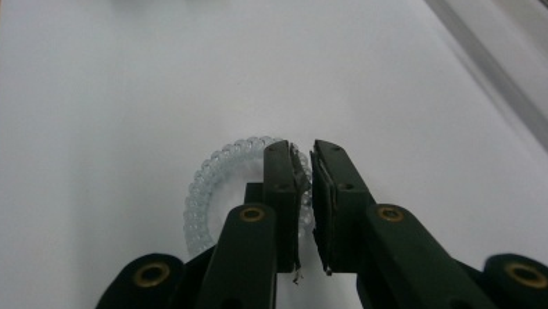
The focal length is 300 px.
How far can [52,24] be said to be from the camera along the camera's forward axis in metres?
0.174

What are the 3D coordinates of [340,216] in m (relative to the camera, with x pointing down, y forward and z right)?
(0.016, 0.076, 0.017)

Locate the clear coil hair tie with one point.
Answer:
[221,184]

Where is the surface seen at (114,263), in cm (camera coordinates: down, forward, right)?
(4.4, 12.0, -6.3)

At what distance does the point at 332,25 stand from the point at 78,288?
0.172 metres

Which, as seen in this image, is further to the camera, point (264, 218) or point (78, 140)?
point (78, 140)

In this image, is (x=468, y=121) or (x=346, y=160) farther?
(x=468, y=121)

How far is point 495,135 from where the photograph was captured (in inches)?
5.32

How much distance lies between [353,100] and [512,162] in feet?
0.242

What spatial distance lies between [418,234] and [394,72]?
10.9cm

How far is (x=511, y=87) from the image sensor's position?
0.145m

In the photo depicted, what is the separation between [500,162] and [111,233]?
16.8 centimetres

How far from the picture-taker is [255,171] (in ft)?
0.382

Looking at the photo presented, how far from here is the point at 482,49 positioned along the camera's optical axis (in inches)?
6.08

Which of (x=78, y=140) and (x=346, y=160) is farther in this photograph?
(x=78, y=140)

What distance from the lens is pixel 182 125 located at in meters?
0.144

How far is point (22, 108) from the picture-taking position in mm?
152

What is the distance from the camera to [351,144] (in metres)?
0.136
